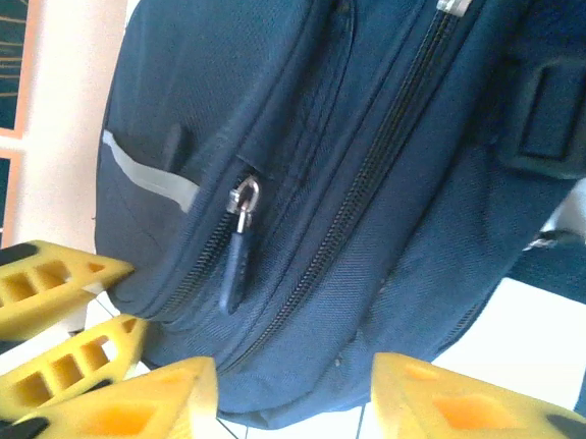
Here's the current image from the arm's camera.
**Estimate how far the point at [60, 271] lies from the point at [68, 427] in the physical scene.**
117mm

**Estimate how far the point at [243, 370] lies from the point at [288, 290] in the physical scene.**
48mm

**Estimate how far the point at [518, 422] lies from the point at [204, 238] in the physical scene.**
102mm

